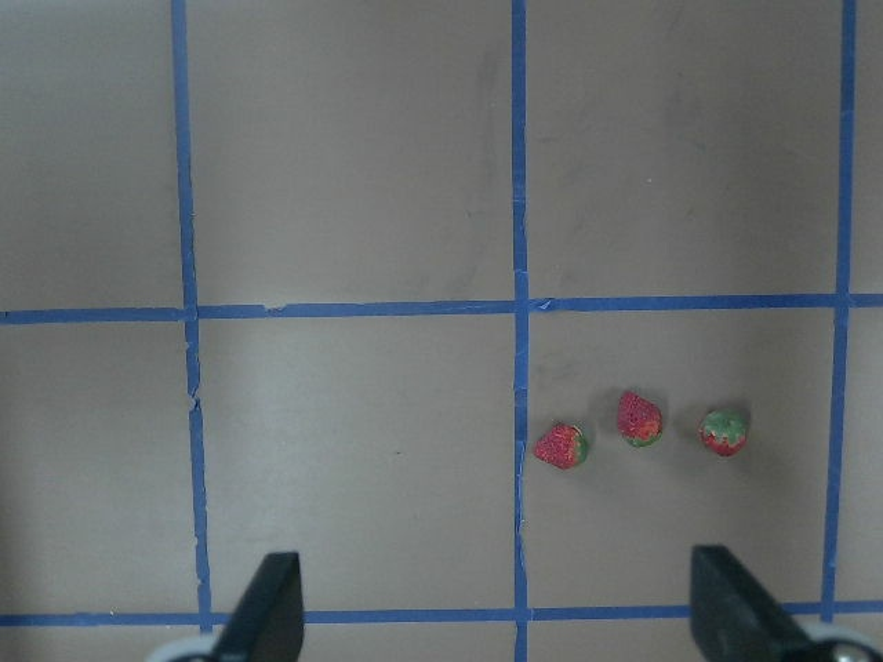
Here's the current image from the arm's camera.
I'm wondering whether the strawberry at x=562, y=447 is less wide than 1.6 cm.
No.

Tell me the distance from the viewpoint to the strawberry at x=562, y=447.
Seen from the camera, the strawberry at x=562, y=447 lies at a depth of 454 mm.

